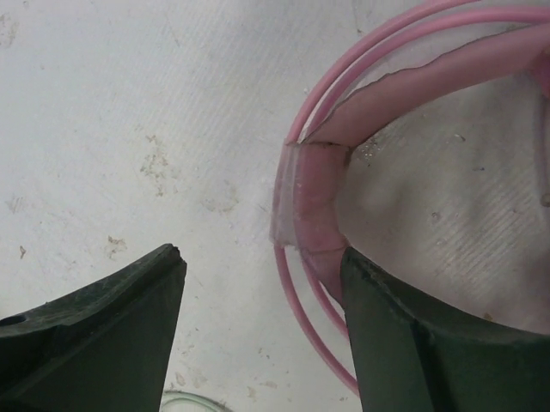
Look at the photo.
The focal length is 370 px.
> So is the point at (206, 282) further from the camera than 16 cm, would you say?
yes
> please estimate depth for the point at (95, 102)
23.4 cm
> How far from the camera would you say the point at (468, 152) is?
17.1 cm
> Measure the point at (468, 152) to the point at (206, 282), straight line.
16.5 cm
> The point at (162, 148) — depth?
22.5 cm
